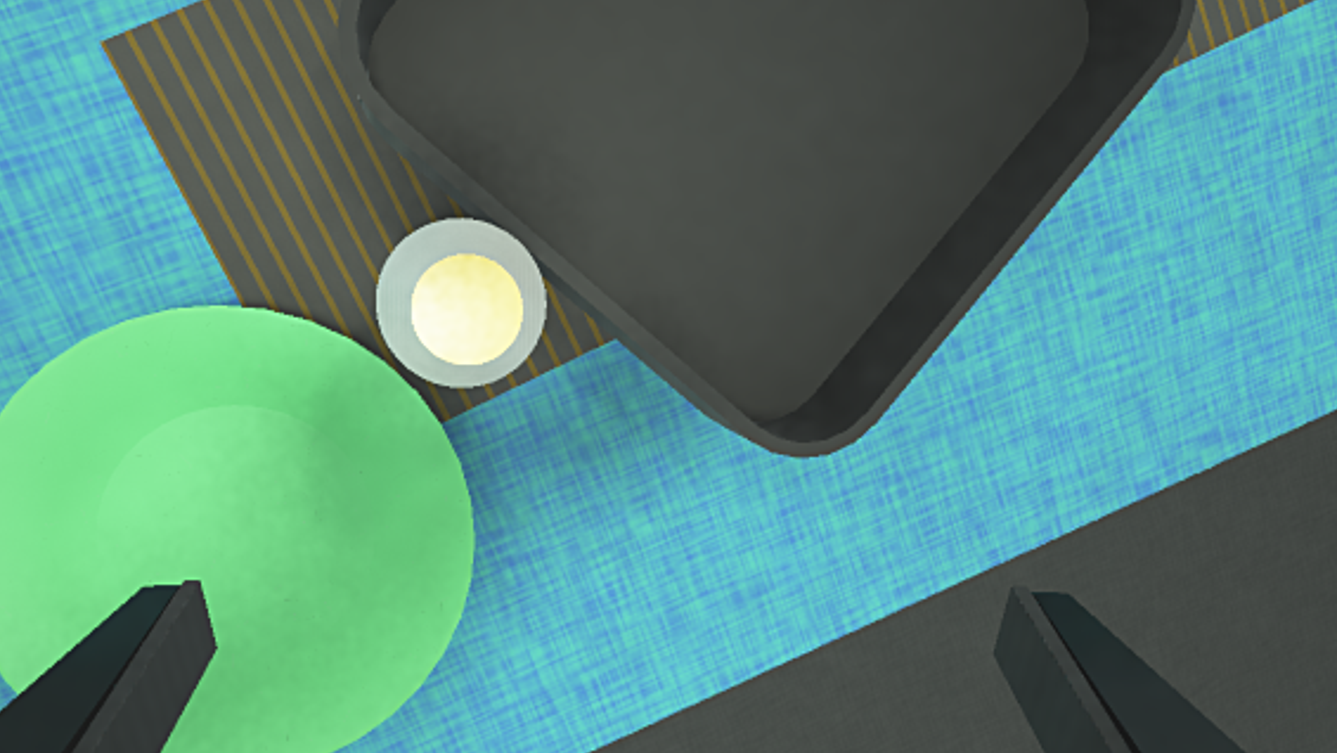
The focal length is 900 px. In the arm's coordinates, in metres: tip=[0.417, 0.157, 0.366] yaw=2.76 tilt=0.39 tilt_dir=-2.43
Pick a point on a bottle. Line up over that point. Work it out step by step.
Bottle: at (460, 301)
Spot straight below the gripper: (483, 368)
Offset right in the picture ~ -0.014 m
Offset up in the picture ~ 0.035 m
Picture right, in the arm's axes = (cos(yaw), sin(yaw)) = (cos(2.76), sin(2.76)) = (-0.928, 0.372)
Picture up, in the arm's axes = (-sin(yaw), cos(yaw)) = (-0.372, -0.928)
Move = offset right * picture right + offset up * picture up = -0.014 * (-0.928, 0.372) + 0.035 * (-0.372, -0.928) = (0.000, -0.038) m
New position = tip + move = (0.417, 0.157) + (0.000, -0.038) = (0.417, 0.119) m
Distance to move = sqrt(0.000**2 + (-0.038)**2) = 0.038 m
Lined up already (within 0.02 m)? 0.038 >= 0.02, so no
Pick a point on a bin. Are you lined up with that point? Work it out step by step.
Bin: at (767, 79)
Spot straight below the gripper: (483, 368)
Offset right in the picture ~ 0.132 m
Offset up in the picture ~ 0.132 m
Picture right, in the arm's axes = (cos(yaw), sin(yaw)) = (cos(2.76), sin(2.76)) = (-0.928, 0.372)
Picture up, in the arm's axes = (-sin(yaw), cos(yaw)) = (-0.372, -0.928)
Move = offset right * picture right + offset up * picture up = 0.132 * (-0.928, 0.372) + 0.132 * (-0.372, -0.928) = (-0.172, -0.073) m
New position = tip + move = (0.417, 0.157) + (-0.172, -0.073) = (0.245, 0.084) m
Distance to move = sqrt((-0.172)**2 + (-0.073)**2) = 0.187 m
Lined up (within 0.02 m)? 0.187 >= 0.02, so no
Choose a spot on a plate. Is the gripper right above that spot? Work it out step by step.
Plate: at (233, 503)
Spot straight below the gripper: (483, 368)
Offset right in the picture ~ -0.109 m
Offset up in the picture ~ -0.058 m
Picture right, in the arm's axes = (cos(yaw), sin(yaw)) = (cos(2.76), sin(2.76)) = (-0.928, 0.372)
Picture up, in the arm's axes = (-sin(yaw), cos(yaw)) = (-0.372, -0.928)
Move = offset right * picture right + offset up * picture up = -0.109 * (-0.928, 0.372) + (-0.058) * (-0.372, -0.928) = (0.123, 0.013) m
New position = tip + move = (0.417, 0.157) + (0.123, 0.013) = (0.540, 0.170) m
Distance to move = sqrt(0.123**2 + 0.013**2) = 0.124 m
Lined up (within 0.02 m)? 0.124 >= 0.02, so no
